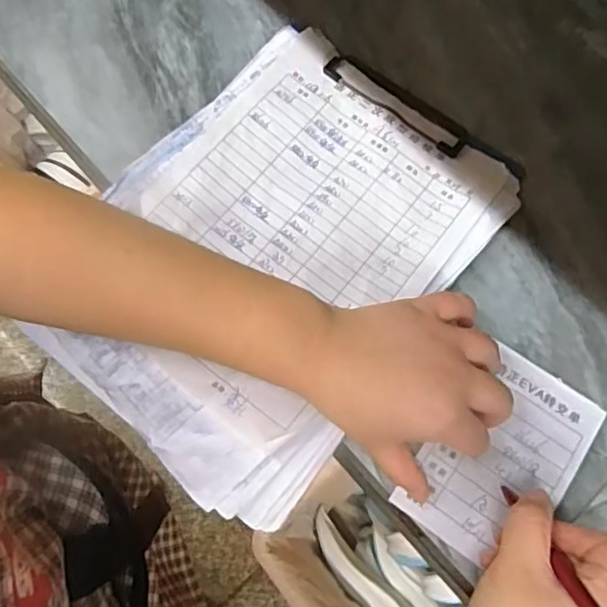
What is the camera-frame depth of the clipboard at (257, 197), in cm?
41.0
